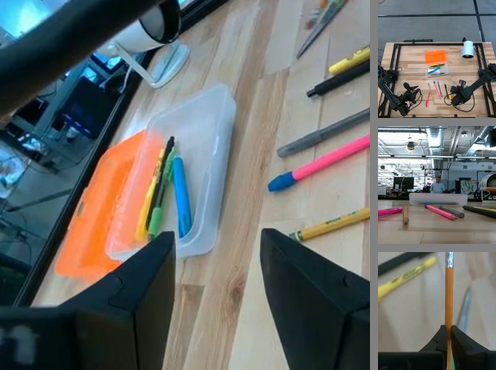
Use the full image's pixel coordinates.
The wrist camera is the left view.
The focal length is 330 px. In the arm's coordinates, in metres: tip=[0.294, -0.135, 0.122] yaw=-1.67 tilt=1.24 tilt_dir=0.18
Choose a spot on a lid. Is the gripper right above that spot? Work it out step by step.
Lid: pixel (101, 210)
Where the gripper would land: (365, 356)
Offset right in the image ≈ -0.299 m
Offset up in the image ≈ 0.276 m
Image right, in the arm's axes = (cos(yaw), sin(yaw)) = (cos(-1.67), sin(-1.67)) = (-0.099, -0.995)
Image up, in the arm's axes = (-sin(yaw), cos(yaw)) = (0.995, -0.099)
Move = offset right × image right + offset up × image up = -0.299 × (-0.099, -0.995) + 0.276 × (0.995, -0.099) = (0.304, 0.270) m
Goal = tip + move = (0.294, -0.135) + (0.304, 0.270) = (0.598, 0.135) m
Distance to move = √(0.304² + 0.270²) = 0.407 m
Lined up (within 0.02 m)? 0.407 ≥ 0.02, so no
